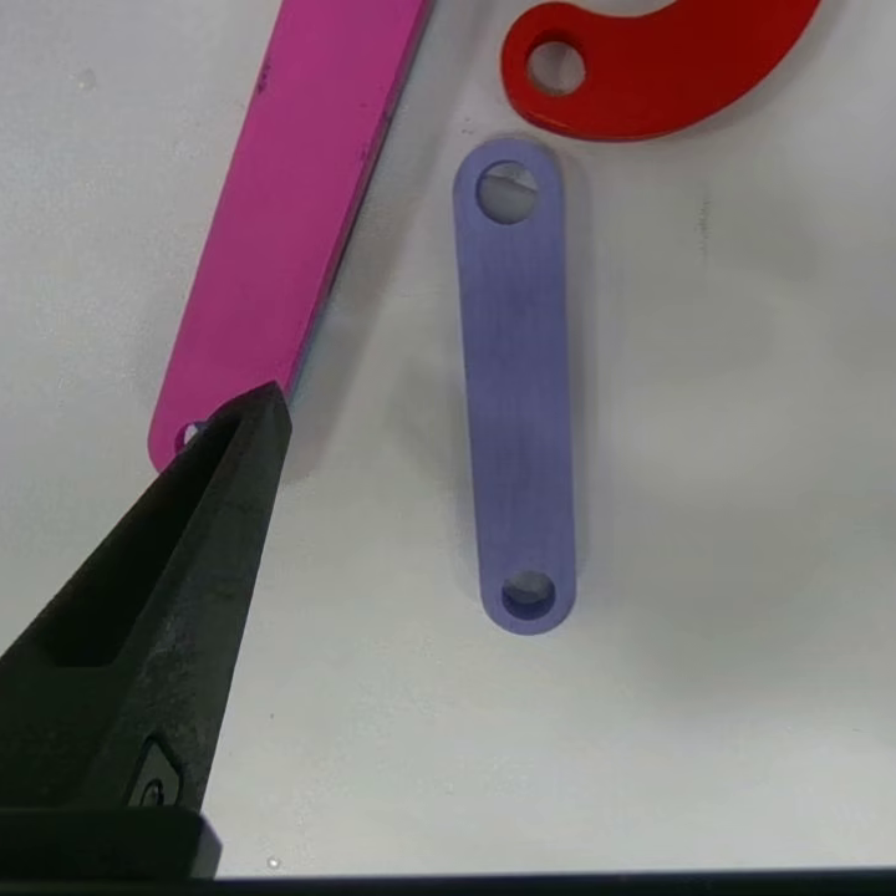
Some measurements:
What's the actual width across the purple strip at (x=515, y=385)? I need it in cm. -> 1.9 centimeters
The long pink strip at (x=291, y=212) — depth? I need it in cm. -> 12.9 centimeters
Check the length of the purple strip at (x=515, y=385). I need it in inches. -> 3.5 inches
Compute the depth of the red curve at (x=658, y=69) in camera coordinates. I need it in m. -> 0.129 meters
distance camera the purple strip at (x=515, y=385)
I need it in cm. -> 14.2 centimeters
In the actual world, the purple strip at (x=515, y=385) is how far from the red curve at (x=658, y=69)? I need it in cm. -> 5.7 centimeters
